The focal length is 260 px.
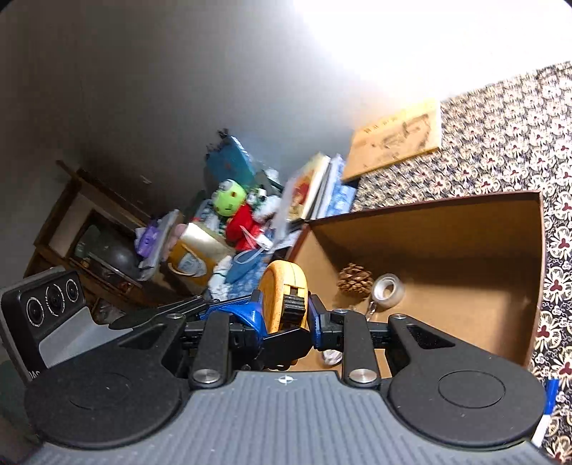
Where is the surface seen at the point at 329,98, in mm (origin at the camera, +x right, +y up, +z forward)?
(105, 328, 590)

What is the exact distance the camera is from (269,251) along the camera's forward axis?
2.246ft

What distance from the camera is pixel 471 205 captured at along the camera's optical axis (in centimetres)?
19.7

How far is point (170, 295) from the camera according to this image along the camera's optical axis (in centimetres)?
113.2

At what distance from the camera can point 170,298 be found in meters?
1.190

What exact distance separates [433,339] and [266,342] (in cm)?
6.7

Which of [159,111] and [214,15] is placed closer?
[214,15]

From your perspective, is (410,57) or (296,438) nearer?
(296,438)

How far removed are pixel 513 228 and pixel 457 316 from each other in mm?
112

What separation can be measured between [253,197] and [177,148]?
522 millimetres

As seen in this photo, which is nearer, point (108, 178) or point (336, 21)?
point (336, 21)

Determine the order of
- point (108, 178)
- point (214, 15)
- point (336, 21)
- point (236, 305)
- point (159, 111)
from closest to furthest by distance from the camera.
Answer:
point (236, 305)
point (336, 21)
point (214, 15)
point (159, 111)
point (108, 178)

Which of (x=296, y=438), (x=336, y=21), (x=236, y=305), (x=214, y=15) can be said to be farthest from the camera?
(x=214, y=15)

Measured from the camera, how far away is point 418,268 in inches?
12.28

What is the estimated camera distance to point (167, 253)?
0.826 metres

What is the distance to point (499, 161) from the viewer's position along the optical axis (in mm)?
280

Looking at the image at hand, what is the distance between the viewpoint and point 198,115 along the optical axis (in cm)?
81.2

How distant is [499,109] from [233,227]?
0.740 m

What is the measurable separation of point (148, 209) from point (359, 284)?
6.605ft

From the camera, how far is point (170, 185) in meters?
1.366

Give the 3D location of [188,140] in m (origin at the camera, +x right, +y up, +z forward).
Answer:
(-0.381, 0.360, 0.951)

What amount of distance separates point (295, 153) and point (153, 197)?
1252 millimetres

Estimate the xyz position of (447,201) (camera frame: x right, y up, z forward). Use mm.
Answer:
(148, 29, 211)
